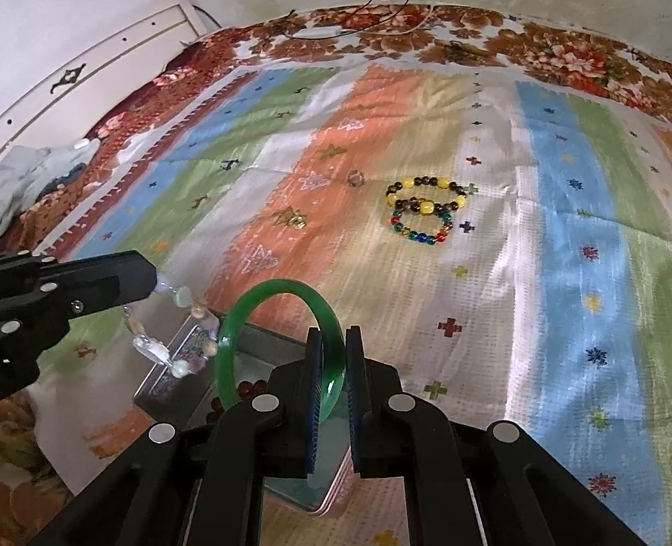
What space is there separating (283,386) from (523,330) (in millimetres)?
230

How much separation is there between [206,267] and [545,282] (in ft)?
1.111

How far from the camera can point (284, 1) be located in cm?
87.4

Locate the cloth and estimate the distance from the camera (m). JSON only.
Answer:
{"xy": [531, 285], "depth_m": 0.267}

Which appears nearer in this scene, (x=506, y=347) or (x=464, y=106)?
(x=506, y=347)

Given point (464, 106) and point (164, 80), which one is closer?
point (464, 106)

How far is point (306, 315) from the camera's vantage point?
286mm

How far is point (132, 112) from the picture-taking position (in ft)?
2.307

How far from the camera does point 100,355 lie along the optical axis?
27.8cm

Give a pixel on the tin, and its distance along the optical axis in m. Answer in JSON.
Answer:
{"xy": [253, 356], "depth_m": 0.252}

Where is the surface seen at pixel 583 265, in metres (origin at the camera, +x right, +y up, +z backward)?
(0.248, 0.005, -0.268)

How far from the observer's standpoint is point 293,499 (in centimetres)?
18.4

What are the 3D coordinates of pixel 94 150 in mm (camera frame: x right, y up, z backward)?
(-576, 285, -602)

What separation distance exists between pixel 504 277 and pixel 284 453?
0.883 ft

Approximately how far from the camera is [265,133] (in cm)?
50.2

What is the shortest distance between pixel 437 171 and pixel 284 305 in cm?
23.6

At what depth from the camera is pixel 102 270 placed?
10.7cm

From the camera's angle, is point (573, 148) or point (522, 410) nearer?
point (522, 410)

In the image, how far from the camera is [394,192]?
0.362 m
